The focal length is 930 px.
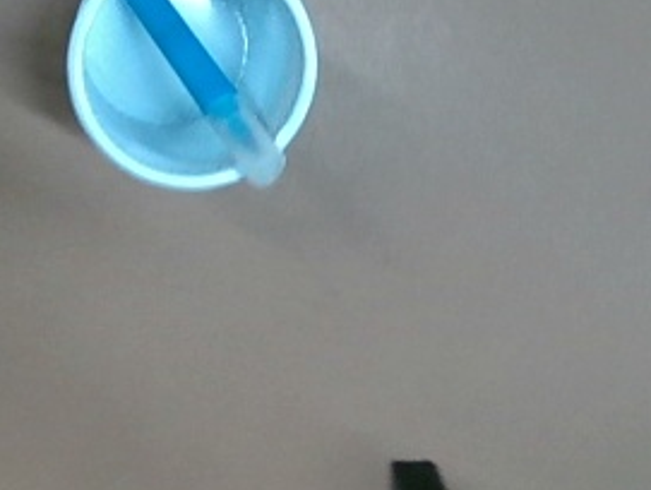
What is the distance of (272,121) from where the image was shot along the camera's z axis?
354mm

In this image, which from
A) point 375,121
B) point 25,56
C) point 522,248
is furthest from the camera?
point 522,248

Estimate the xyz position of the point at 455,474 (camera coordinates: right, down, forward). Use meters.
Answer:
(0.068, 0.122, 0.521)

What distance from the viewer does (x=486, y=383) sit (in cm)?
51.0

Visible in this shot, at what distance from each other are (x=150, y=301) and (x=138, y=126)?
0.094 metres

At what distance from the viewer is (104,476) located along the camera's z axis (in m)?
0.467

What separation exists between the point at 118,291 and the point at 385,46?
0.173 m

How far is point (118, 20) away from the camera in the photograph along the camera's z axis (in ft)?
1.271

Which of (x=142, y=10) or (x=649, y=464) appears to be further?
(x=649, y=464)

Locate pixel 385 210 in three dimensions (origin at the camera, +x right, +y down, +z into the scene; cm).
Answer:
(2.9, -1.8, 46.7)

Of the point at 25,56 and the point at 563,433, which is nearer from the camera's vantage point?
the point at 25,56

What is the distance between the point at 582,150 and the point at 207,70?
225 mm

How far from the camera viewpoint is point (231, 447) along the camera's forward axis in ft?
1.579

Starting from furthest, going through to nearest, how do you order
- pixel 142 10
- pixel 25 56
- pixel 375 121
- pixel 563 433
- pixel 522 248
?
pixel 563 433 → pixel 522 248 → pixel 375 121 → pixel 25 56 → pixel 142 10

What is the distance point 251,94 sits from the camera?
386mm

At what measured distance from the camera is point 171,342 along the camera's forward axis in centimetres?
45.7

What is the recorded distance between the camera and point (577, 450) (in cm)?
53.7

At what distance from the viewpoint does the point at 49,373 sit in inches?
17.49

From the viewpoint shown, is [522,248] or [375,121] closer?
[375,121]

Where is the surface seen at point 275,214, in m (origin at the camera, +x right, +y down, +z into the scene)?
(-0.025, -0.015, 0.452)

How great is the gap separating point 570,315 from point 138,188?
23.9cm

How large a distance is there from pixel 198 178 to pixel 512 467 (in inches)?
11.10

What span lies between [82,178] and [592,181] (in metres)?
0.258
